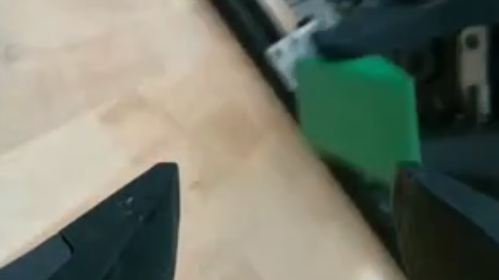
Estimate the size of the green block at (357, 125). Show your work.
True size ≈ 3.4 cm
Endpoints: (356, 59), (359, 171)
Size in pixels = sqrt((359 - 356)^2 + (171 - 59)^2) = 112 px
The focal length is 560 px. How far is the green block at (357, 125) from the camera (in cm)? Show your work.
Depth = focal length * true size / size in pixels = 560 * 3.4 / 112 = 17.0 cm
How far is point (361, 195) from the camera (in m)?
0.558
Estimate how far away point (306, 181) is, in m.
0.518
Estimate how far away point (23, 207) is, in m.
0.285
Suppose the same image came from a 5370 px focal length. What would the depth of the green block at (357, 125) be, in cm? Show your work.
Depth = focal length * true size / size in pixels = 5370 * 3.4 / 112 = 163.0 cm
